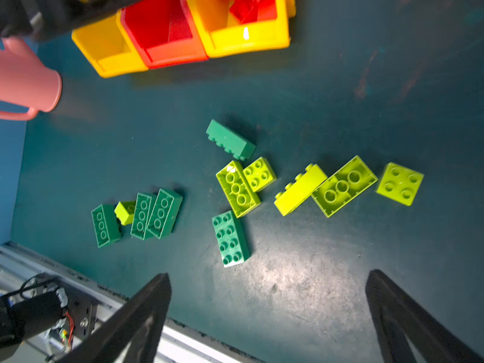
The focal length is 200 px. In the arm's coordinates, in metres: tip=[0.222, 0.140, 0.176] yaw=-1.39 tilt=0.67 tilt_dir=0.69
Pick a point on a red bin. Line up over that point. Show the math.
Red bin: pixel (157, 21)
Where the gripper would land: (314, 235)
Offset right in the picture ≈ -0.235 m
Offset up in the picture ≈ 0.306 m
Picture right, in the arm's axes = (cos(yaw), sin(yaw)) = (cos(-1.39), sin(-1.39)) = (0.180, -0.984)
Picture up, in the arm's axes = (-sin(yaw), cos(yaw)) = (0.984, 0.180)
Move = offset right · picture right + offset up · picture up = -0.235 · (0.180, -0.984) + 0.306 · (0.984, 0.180) = (0.259, 0.286) m
Target = tip + move = (0.222, 0.140) + (0.259, 0.286) = (0.481, 0.426) m
Distance to move = √(0.259² + 0.286²) = 0.386 m
Lined up already (within 0.02 m)? 0.386 ≥ 0.02, so no
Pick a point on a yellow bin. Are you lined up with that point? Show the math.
Yellow bin: pixel (227, 37)
Where the gripper would land: (314, 235)
Offset right in the picture ≈ -0.098 m
Offset up in the picture ≈ 0.237 m
Picture right, in the arm's axes = (cos(yaw), sin(yaw)) = (cos(-1.39), sin(-1.39)) = (0.180, -0.984)
Picture up, in the arm's axes = (-sin(yaw), cos(yaw)) = (0.984, 0.180)
Move = offset right · picture right + offset up · picture up = -0.098 · (0.180, -0.984) + 0.237 · (0.984, 0.180) = (0.216, 0.139) m
Target = tip + move = (0.222, 0.140) + (0.216, 0.139) = (0.438, 0.279) m
Distance to move = √(0.216² + 0.139²) = 0.257 m
Lined up (within 0.02 m)? 0.257 ≥ 0.02, so no
